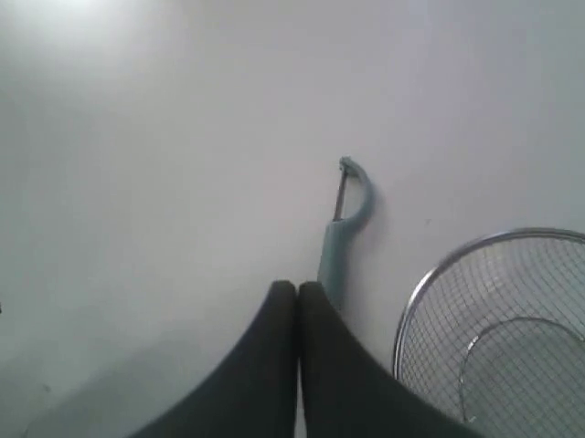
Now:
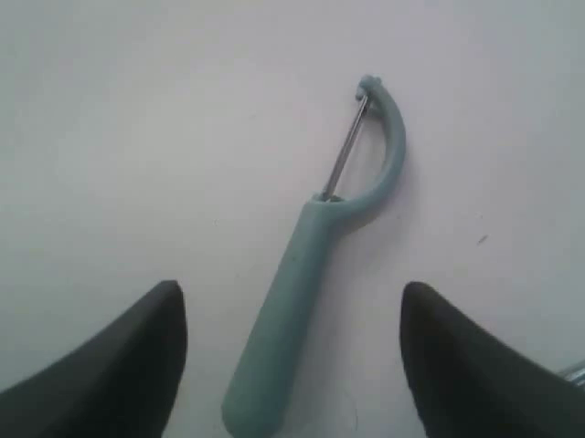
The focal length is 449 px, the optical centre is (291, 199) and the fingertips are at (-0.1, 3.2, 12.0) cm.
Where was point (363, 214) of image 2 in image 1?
[359, 224]
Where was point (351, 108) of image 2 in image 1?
[337, 174]
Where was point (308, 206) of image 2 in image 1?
[328, 226]
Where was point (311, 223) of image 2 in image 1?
[330, 233]
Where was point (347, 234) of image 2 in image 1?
[355, 234]
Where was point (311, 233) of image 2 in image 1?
[332, 237]
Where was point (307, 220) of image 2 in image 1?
[328, 232]
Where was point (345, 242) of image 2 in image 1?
[355, 238]
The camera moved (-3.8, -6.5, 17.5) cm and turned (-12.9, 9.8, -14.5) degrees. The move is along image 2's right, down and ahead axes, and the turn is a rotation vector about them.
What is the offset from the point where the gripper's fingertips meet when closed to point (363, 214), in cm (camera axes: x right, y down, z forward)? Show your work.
In image 1: (359, 224)
Lens distortion: small
With the camera's turn undone = (359, 224) rotated by (12.9, -9.8, 14.5) degrees = (287, 130)
Shift in y = 130 - 214 = -84 px
Pixels from centre = 130 - 199 = -69 px
Depth = (focal length × move down - pixels from centre × move ahead) / shift = (449 × (-6.5) - (-69) × 17.5) / (-84) = (-2918.5 - (-1207.5)) / (-84) = -1711 / (-84) = 20.4 cm
Right of the camera = (x - centre x) × depth / focal length = (363 - 291) × 20.4 / 449 = 3.3 cm
Down from the camera = (y - centre y) × depth / focal length = (214 - 199) × 20.4 / 449 = 0.7 cm
Offset = (right, down, depth) - fingertips = (3.3, 0.7, 20.4) - (-0.1, 3.2, 12.0) = (3.4, -2.5, 8.4) cm
Between the fingers? no
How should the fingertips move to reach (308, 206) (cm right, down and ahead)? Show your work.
In image 1: (328, 226)
Lens distortion: small
With the camera's turn undone = (328, 226) rotated by (12.9, -9.8, 14.5) degrees = (256, 124)
Shift in y = 124 - 206 = -82 px
Pixels from centre = 124 - 199 = -75 px
Depth = (focal length × move down - pixels from centre × move ahead) / shift = (449 × (-6.5) - (-75) × 17.5) / (-82) = (-2918.5 - (-1312.5)) / (-82) = -1606 / (-82) = 19.6 cm
Right of the camera = (x - centre x) × depth / focal length = (308 - 291) × 19.6 / 449 = 0.7 cm
Down from the camera = (y - centre y) × depth / focal length = (206 - 199) × 19.6 / 449 = 0.3 cm
Offset = (right, down, depth) - fingertips = (0.7, 0.3, 19.6) - (-0.1, 3.2, 12.0) = (0.8, -2.9, 7.6) cm
Between the fingers? no
